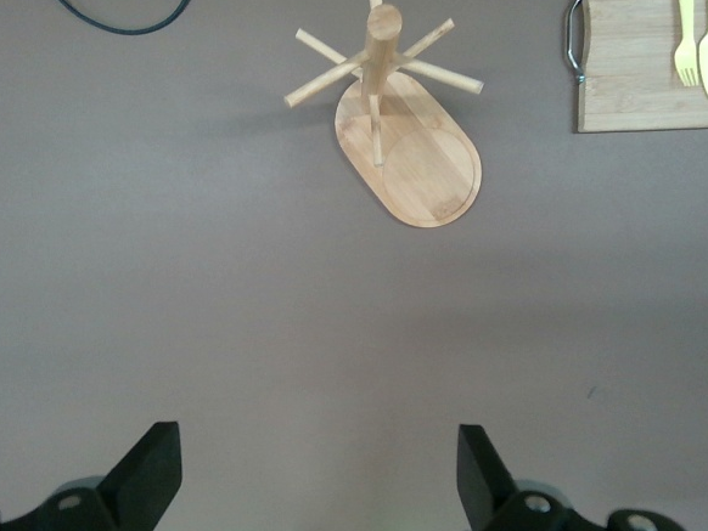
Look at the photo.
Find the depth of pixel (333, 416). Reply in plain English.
Pixel (333, 416) is at a depth of 66.8 centimetres.
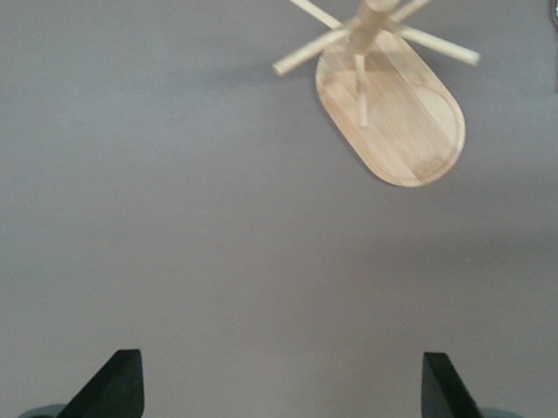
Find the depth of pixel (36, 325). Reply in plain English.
Pixel (36, 325) is at a depth of 68.0 centimetres.
